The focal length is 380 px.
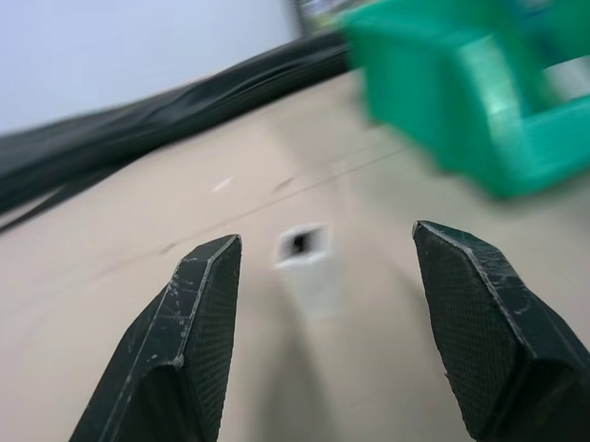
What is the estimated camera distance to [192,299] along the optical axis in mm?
66

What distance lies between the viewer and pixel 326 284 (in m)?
0.135

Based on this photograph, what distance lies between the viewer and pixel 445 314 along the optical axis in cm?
7.9

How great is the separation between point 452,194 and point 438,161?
0.031m

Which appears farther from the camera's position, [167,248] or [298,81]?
[298,81]

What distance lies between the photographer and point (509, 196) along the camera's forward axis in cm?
14.8

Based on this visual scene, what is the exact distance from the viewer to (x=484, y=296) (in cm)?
6.5

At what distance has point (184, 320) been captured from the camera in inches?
2.46

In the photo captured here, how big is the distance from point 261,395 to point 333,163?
0.148 metres

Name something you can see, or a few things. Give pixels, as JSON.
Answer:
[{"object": "white coupler", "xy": [306, 263]}, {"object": "worktop", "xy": [134, 279]}]

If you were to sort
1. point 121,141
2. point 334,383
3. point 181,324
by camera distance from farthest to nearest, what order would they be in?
point 121,141
point 334,383
point 181,324

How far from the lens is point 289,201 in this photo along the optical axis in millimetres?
203

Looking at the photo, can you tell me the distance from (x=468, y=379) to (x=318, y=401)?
0.153 ft

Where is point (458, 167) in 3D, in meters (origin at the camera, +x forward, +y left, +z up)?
(0.173, -0.076, 0.025)

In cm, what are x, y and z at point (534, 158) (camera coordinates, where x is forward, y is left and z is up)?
(14.0, -9.1, 2.4)

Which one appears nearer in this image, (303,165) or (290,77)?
(303,165)

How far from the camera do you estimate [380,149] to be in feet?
0.736

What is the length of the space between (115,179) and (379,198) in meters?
0.221
